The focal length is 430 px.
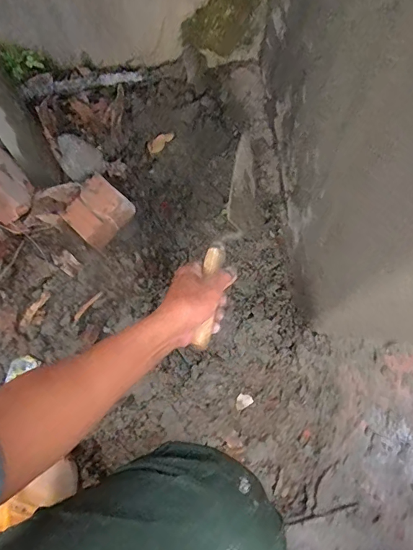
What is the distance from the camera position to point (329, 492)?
0.592 metres

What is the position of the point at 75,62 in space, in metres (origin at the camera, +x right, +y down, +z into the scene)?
(-0.225, -0.367, 0.757)

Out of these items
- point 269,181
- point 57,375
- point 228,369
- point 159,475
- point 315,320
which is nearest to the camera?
point 159,475

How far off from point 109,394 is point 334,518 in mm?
377

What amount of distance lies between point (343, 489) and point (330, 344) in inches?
8.16

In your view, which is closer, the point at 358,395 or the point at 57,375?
the point at 57,375

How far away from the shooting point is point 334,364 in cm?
64.4

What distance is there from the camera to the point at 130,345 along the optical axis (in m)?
0.470

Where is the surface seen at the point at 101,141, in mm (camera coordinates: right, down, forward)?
(-182, -231, 755)

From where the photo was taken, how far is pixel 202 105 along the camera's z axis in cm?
80.4

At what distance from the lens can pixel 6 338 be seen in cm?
70.2

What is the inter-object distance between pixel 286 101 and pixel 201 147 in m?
0.205

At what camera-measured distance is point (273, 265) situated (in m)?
0.728

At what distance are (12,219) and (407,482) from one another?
73.3cm

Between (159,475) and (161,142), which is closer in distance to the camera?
(159,475)

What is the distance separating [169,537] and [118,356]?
0.617 ft

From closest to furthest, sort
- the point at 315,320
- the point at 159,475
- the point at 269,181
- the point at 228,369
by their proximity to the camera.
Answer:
the point at 159,475 → the point at 315,320 → the point at 228,369 → the point at 269,181

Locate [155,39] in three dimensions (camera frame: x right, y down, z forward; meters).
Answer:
(-0.085, -0.395, 0.732)

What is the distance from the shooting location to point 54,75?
78.7 cm

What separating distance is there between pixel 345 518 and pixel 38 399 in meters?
0.450

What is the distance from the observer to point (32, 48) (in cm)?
74.4

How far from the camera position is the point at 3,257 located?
711 millimetres

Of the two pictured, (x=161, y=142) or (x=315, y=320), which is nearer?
(x=315, y=320)
